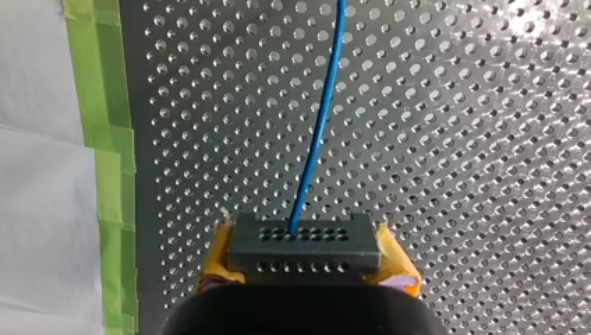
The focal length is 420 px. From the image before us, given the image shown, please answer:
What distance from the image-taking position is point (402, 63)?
1.153 ft

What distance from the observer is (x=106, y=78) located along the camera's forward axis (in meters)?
0.384

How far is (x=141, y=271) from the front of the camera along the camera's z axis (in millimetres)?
472

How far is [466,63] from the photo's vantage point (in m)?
0.347

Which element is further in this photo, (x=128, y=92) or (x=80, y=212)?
(x=80, y=212)

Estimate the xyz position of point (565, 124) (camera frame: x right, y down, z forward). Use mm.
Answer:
(228, -46, 358)

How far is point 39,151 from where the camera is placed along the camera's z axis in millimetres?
424

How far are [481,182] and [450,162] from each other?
35 mm

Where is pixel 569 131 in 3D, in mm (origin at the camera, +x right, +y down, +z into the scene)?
(233, -40, 360)

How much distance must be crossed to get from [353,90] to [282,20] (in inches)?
3.28

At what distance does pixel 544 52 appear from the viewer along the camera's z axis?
0.337 meters

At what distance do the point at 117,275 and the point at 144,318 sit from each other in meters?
0.065

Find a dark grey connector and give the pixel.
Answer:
[304,237]

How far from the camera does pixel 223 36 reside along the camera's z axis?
35.8 centimetres

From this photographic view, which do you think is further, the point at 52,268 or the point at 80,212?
the point at 52,268

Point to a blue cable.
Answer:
(321, 119)

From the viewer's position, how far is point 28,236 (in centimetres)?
47.7

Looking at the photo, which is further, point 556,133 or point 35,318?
point 35,318

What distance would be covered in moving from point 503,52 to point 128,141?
343 millimetres
